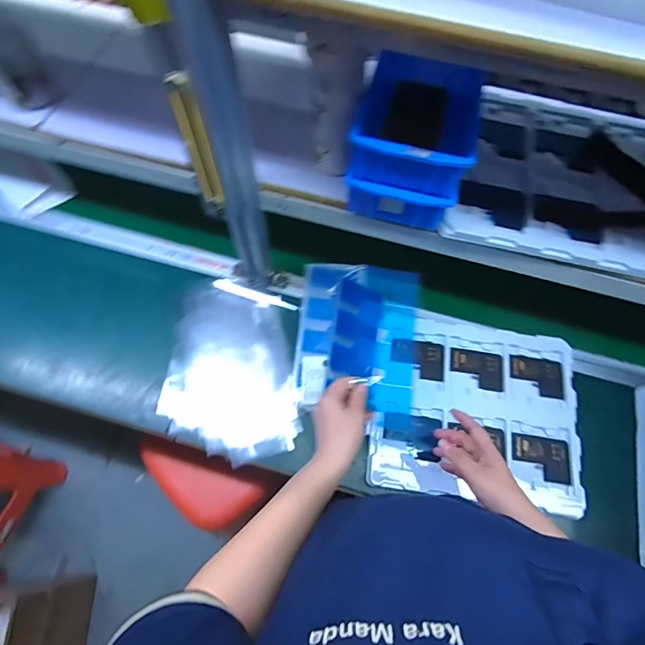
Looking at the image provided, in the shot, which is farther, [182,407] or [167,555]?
[167,555]

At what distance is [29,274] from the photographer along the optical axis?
0.771 meters

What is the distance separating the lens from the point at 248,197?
1.762 ft

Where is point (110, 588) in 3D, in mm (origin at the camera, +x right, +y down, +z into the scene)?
(-610, 763, 1148)

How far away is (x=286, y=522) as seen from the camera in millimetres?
381

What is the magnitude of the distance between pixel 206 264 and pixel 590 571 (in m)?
0.691

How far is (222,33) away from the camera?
0.353 meters

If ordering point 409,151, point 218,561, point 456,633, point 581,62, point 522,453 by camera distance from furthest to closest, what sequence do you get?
point 522,453 > point 409,151 > point 218,561 > point 581,62 > point 456,633

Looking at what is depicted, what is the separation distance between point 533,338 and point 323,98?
51.1cm

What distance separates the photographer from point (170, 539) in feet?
4.170

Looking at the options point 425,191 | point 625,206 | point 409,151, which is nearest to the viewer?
point 409,151

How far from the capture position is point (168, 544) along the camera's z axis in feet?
4.145

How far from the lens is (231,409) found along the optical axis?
65.8 cm

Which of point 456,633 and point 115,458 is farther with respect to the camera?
point 115,458

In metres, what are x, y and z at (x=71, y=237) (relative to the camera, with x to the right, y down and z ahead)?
(-0.487, -0.164, 0.776)

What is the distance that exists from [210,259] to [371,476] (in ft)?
1.578

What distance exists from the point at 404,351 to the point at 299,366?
17.8 centimetres

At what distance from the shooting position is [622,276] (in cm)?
50.5

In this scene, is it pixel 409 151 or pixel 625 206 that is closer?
pixel 409 151

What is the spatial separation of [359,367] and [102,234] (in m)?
0.562

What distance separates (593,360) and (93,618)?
1.383 meters

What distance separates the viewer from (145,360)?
2.305 ft

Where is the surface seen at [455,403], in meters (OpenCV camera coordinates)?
(0.214, 0.130, 0.642)
